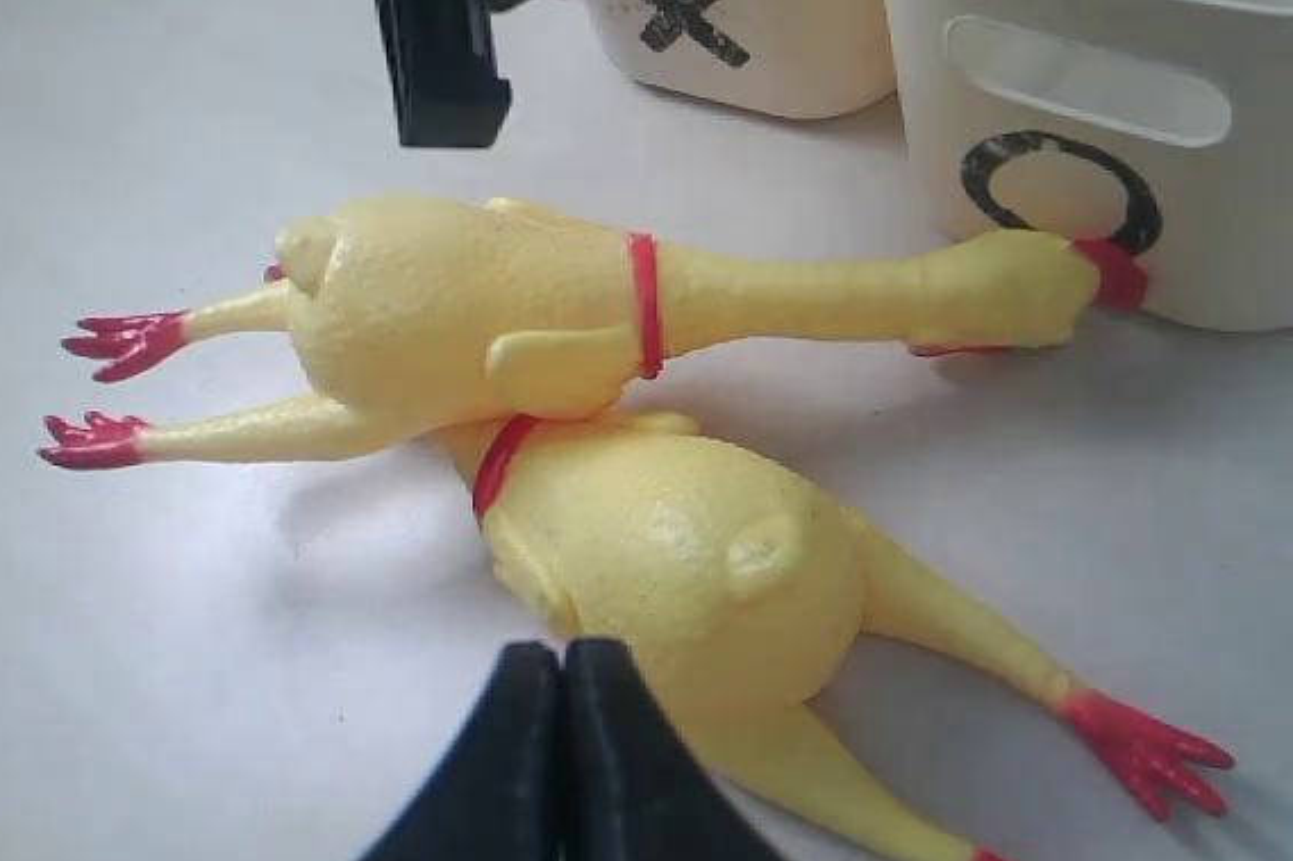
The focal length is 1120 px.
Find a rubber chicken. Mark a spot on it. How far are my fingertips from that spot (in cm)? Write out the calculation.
Where the fingertips would meet: at (557, 722), depth ≈ 12.0 cm
Rubber chicken: at (644, 532), depth ≈ 31.6 cm
Ahead = object depth - fingertip depth = 31.6 - 12.0 = 19.6 cm
Right of the fingertips ≈ 2.4 cm
Down from the fingertips ≈ -0.2 cm
Distance = √(ahead² + right² + down²) = √(19.6² + 2.4² + (-0.2)²) = 19.7 cm
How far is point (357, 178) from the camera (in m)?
0.55
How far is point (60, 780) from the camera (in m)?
0.42
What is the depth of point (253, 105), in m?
0.61
